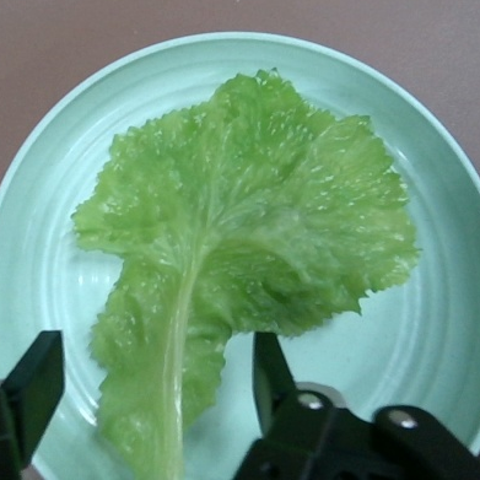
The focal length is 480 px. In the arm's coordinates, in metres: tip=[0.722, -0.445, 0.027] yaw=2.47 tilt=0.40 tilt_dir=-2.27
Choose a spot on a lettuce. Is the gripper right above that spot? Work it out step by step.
Lettuce: pixel (244, 224)
Spot straight below the gripper: (157, 370)
Gap right in the image ≈ 0.034 m
Gap up in the image ≈ 0.052 m
Image right, in the arm's axes = (cos(yaw), sin(yaw)) = (cos(2.47), sin(2.47)) = (-0.783, 0.622)
Image up, in the arm's axes = (-sin(yaw), cos(yaw)) = (-0.622, -0.783)
Move = gap right · image right + gap up · image up = 0.034 · (-0.783, 0.622) + 0.052 · (-0.622, -0.783) = (-0.059, -0.020) m
Target = tip + move = (0.722, -0.445) + (-0.059, -0.020) = (0.663, -0.465) m
Length of the move = √((-0.059)² + (-0.020)²) = 0.062 m
Lined up (within 0.02 m)? 0.062 ≥ 0.02, so no
